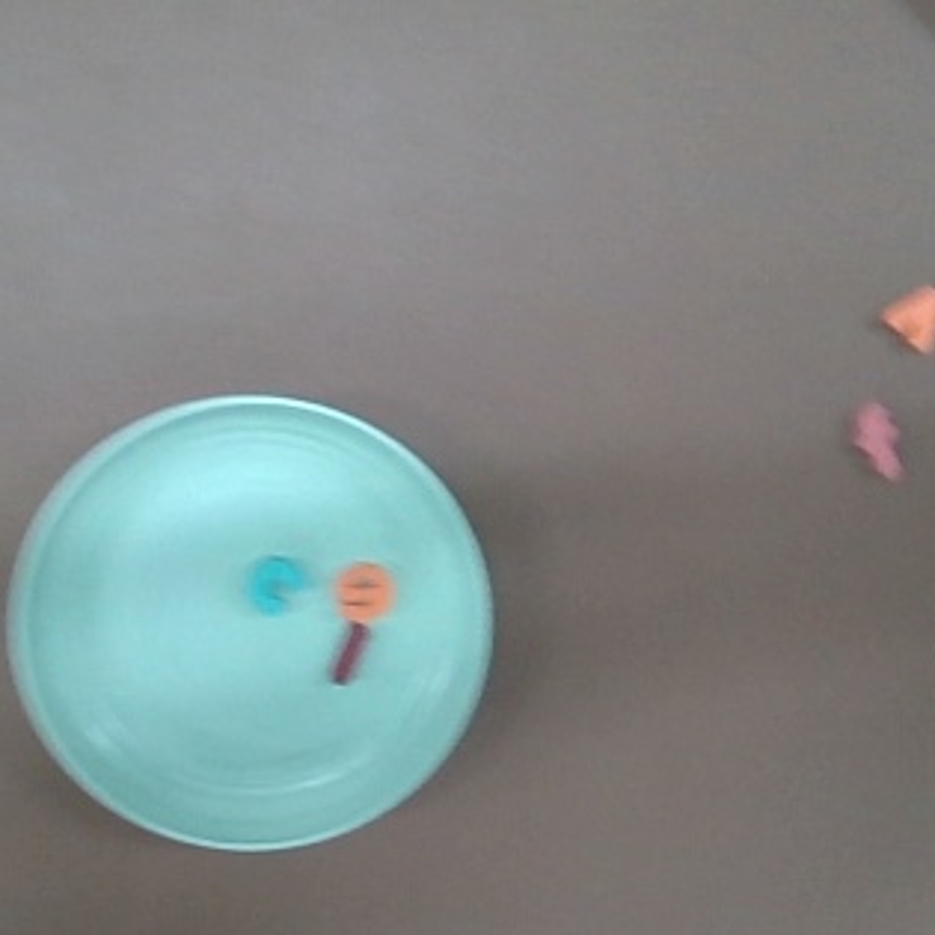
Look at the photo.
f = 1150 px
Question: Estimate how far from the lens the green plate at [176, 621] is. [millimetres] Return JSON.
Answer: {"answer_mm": 497}

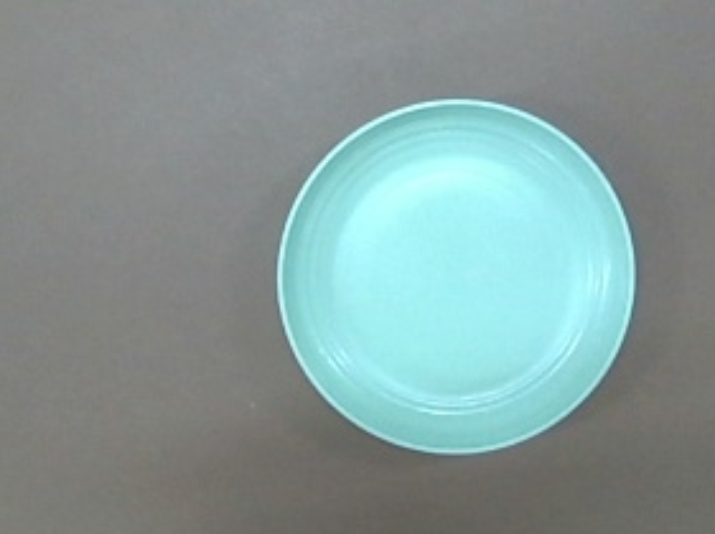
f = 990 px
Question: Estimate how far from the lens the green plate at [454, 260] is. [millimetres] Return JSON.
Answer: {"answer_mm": 562}

